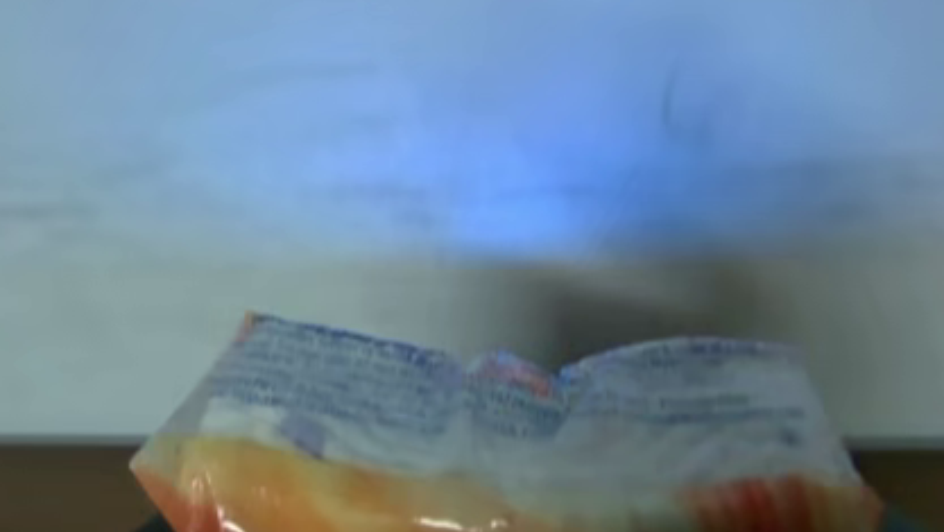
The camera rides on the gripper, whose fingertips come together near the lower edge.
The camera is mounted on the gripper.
<question>How far is the packet @ (415,501) displaced sideways from the gripper fingers?</question>
<answer>Taken left-right from the claw, the packet @ (415,501) is located 0.006 metres to the left.</answer>
